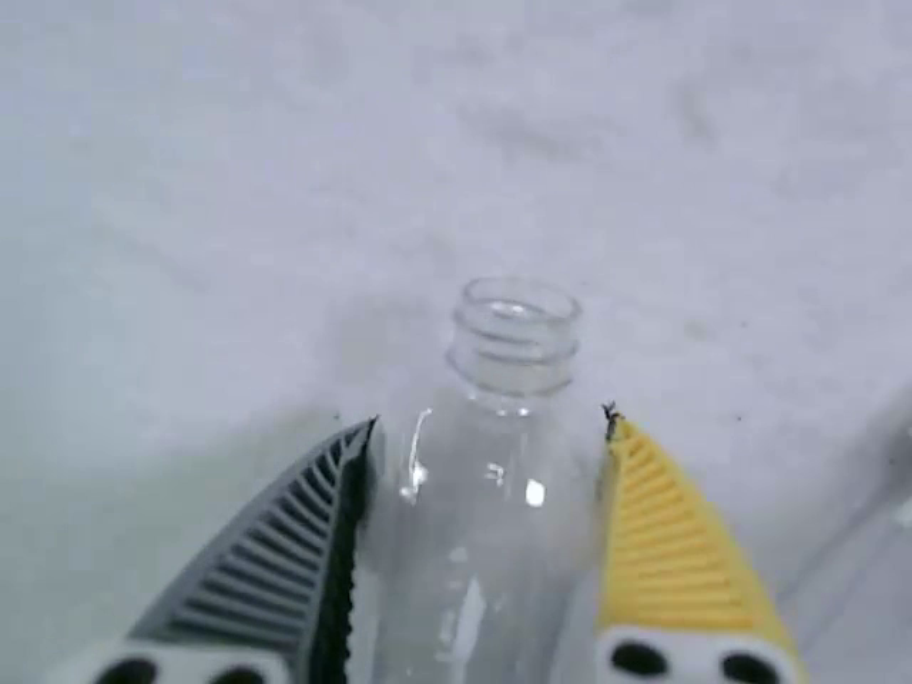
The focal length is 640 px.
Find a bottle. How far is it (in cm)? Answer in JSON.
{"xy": [486, 526], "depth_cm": 13.5}
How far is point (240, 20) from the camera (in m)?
0.107
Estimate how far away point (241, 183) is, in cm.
11.7
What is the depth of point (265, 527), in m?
0.097
